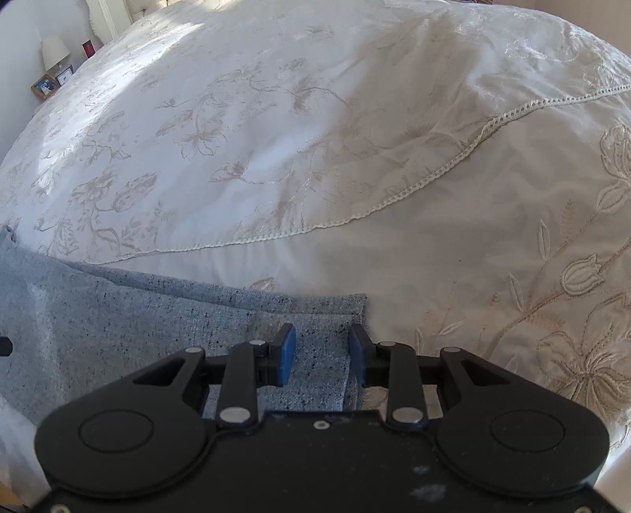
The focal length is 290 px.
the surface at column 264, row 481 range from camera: 3.8 centimetres.
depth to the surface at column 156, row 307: 21.0 centimetres.
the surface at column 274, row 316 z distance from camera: 19.2 centimetres.
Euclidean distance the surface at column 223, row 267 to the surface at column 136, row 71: 78.1 centimetres.
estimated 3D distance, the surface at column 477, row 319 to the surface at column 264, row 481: 12.8 centimetres.
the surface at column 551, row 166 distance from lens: 11.7 centimetres.
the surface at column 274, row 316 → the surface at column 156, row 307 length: 10.6 centimetres.
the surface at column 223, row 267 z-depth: 22.5 centimetres.
